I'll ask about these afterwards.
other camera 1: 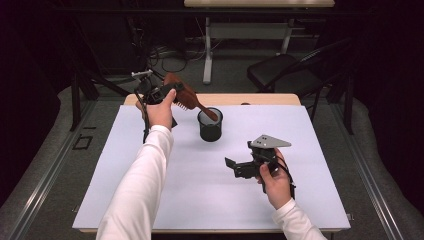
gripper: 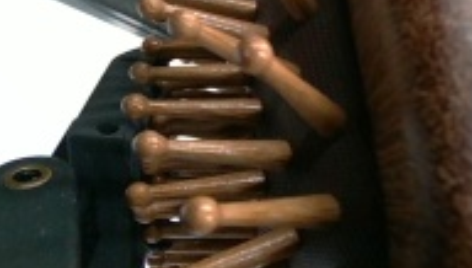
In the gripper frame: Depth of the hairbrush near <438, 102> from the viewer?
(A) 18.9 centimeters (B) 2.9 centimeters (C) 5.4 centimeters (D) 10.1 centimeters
C

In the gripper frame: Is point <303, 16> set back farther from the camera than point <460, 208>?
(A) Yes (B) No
A

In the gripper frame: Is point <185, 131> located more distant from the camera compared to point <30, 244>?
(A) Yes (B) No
A

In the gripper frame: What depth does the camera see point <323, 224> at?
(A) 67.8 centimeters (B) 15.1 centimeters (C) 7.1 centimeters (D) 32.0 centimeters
C

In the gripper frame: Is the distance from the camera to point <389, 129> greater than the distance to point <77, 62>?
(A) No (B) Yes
A

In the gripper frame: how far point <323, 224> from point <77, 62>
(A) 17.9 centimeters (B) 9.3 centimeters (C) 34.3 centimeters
C

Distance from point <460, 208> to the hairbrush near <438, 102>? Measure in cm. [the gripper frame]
1.1 centimeters.

